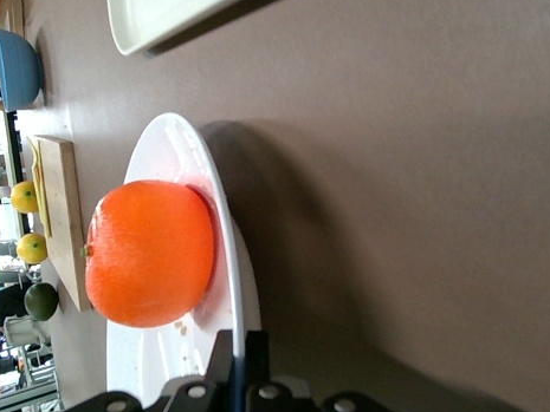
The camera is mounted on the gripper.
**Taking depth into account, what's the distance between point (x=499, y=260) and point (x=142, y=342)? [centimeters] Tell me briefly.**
Around 24.1 cm.

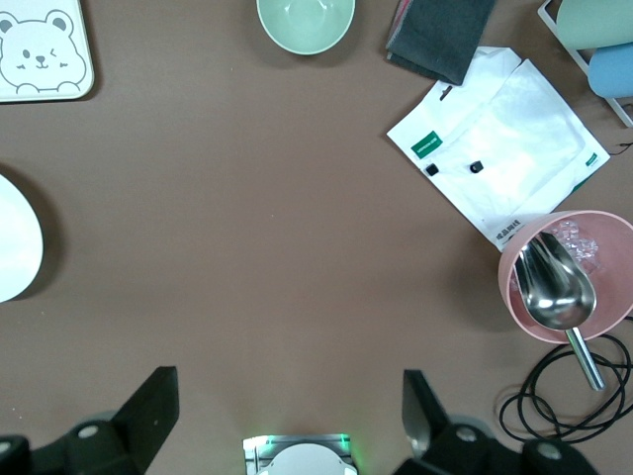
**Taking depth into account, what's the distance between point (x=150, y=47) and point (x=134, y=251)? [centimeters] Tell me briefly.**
Around 29.9 cm.

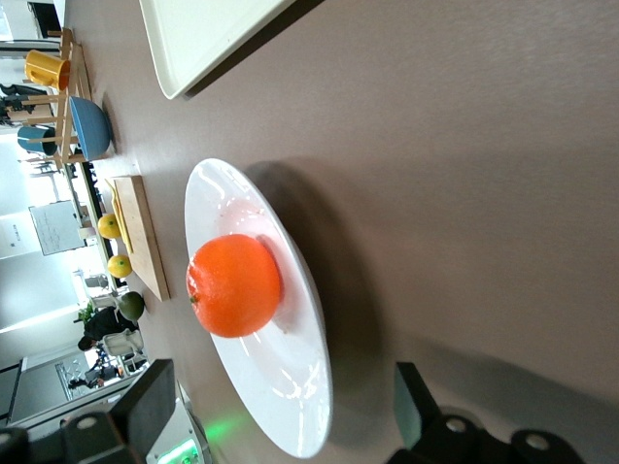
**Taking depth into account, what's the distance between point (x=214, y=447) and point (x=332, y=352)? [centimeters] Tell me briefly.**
Around 60.7 cm.

